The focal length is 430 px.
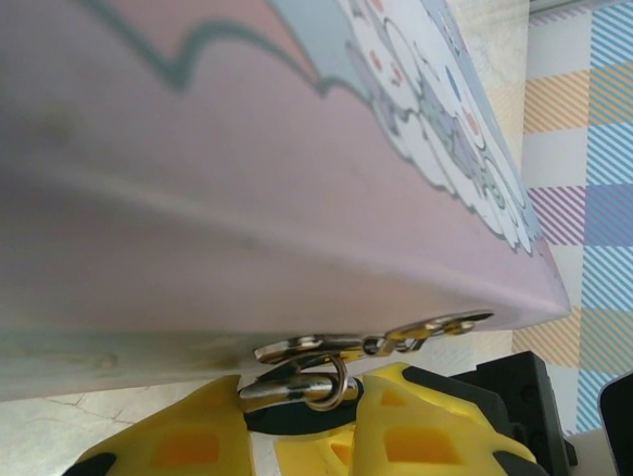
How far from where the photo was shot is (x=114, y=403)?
13.3 centimetres

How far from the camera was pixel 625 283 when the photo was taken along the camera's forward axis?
1.943ft

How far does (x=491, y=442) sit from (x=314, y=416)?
0.106 feet

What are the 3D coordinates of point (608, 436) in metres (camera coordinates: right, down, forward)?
(0.084, 0.057, 0.124)

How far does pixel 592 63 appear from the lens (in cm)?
64.8

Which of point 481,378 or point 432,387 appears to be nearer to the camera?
point 432,387

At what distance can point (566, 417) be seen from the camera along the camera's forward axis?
23.99 inches

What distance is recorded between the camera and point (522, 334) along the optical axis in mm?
654

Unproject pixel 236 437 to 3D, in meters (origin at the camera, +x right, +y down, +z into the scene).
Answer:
(-0.013, 0.032, 0.067)

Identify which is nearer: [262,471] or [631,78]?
[262,471]

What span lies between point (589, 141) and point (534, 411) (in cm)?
62.3

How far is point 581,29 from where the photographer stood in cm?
66.1

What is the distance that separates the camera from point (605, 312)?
23.67 inches

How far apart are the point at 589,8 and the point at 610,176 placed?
260mm

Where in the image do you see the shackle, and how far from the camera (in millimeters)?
(303, 387), 76 millimeters

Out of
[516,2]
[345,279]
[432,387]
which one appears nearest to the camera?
[345,279]

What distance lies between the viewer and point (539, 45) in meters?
0.692

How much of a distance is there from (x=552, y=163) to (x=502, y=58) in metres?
0.222
